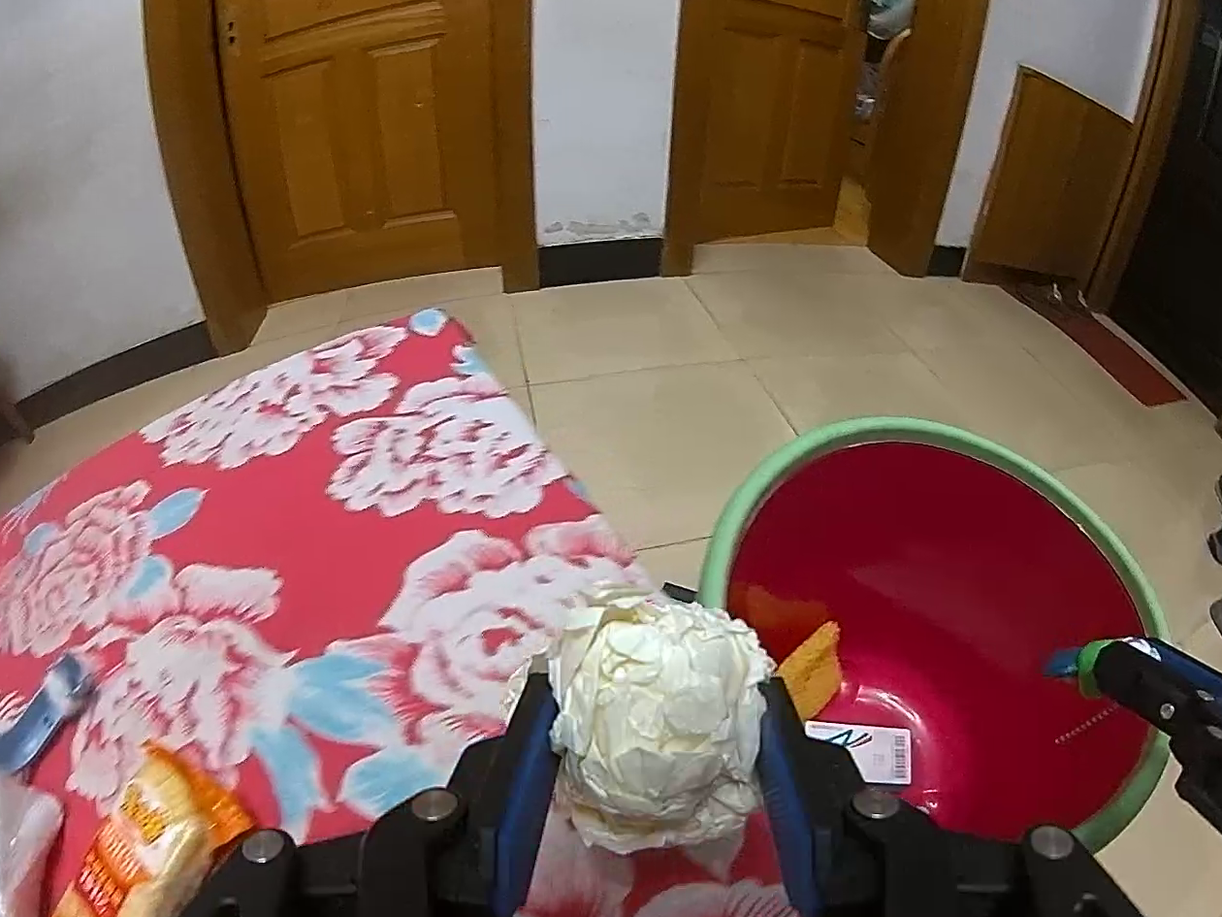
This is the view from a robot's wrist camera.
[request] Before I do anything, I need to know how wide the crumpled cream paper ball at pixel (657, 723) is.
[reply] 0.04 meters
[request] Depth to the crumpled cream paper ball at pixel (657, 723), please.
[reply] 0.09 meters
